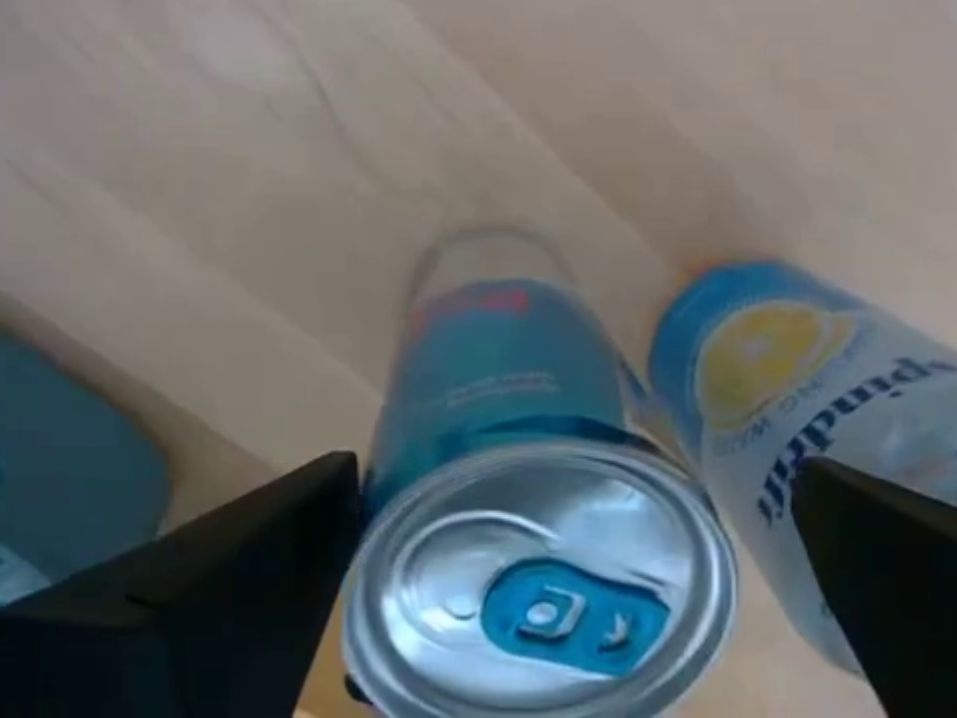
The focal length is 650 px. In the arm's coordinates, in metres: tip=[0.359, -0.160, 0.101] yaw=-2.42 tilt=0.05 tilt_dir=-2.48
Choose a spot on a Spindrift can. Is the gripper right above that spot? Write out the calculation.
Spindrift can: at (541, 579)
Where the gripper would land: (582, 472)
Error right in the image ≈ -0.010 m
Error up in the image ≈ 0.001 m
Image right, in the arm's axes = (cos(yaw), sin(yaw)) = (cos(-2.42), sin(-2.42)) = (-0.751, -0.661)
Image up, in the arm's axes = (-sin(yaw), cos(yaw)) = (0.661, -0.751)
Move = error right · image right + error up · image up = -0.010 · (-0.751, -0.661) + 0.001 · (0.661, -0.751) = (0.008, 0.006) m
Target = tip + move = (0.359, -0.160) + (0.008, 0.006) = (0.367, -0.154) m
Distance to move = √(0.008² + 0.006²) = 0.010 m
Lined up (within 0.02 m)? 0.010 < 0.02, so yes
